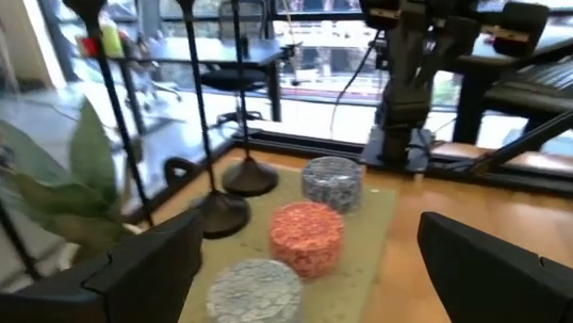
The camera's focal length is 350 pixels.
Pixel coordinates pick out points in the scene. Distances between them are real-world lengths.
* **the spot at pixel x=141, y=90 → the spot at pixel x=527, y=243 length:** 13.2 feet
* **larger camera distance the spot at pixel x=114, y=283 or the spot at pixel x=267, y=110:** the spot at pixel x=267, y=110
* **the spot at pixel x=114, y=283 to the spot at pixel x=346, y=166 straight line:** 1.1 feet
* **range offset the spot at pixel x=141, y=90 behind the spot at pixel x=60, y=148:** 2.9 feet
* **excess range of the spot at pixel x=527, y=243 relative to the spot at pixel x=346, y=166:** 0.5 feet
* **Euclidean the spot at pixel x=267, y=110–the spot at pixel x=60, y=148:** 6.2 feet
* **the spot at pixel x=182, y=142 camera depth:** 9.9 feet
